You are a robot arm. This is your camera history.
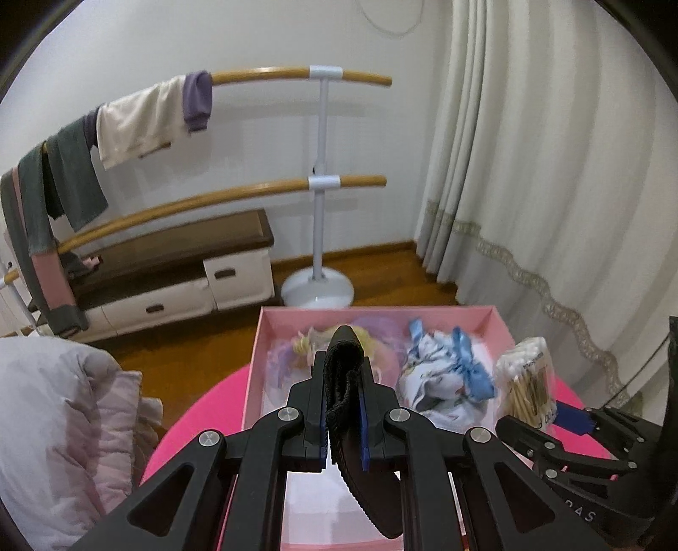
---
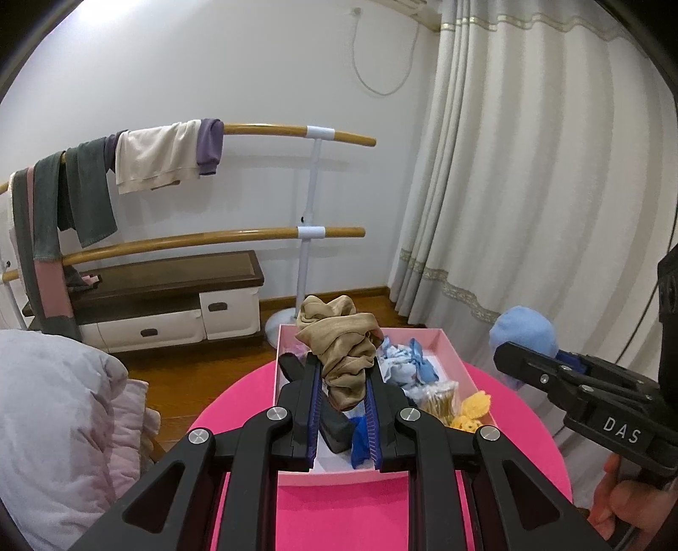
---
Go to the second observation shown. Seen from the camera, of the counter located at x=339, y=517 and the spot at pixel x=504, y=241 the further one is the spot at pixel x=504, y=241.
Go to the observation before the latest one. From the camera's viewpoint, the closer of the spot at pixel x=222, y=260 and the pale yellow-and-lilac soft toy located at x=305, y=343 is the pale yellow-and-lilac soft toy located at x=305, y=343.
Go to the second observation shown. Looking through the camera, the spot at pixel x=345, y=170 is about 147cm away.
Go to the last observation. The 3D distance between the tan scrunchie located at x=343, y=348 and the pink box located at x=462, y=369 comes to 35cm.
